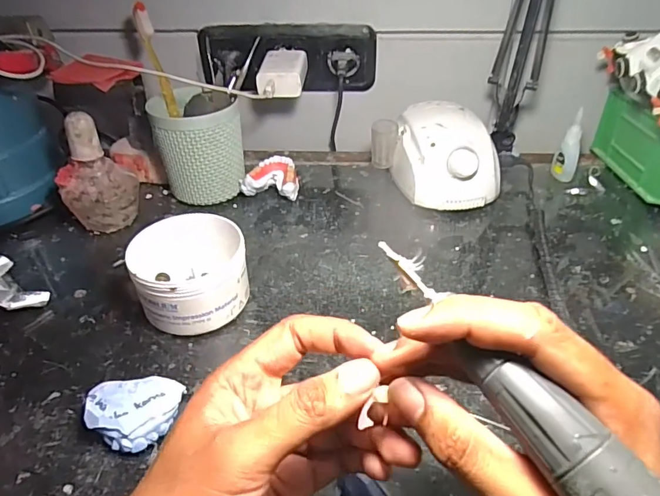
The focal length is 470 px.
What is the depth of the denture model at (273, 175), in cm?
55.1
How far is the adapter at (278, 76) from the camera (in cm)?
56.1
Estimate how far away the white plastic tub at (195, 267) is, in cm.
39.0
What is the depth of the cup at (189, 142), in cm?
53.2
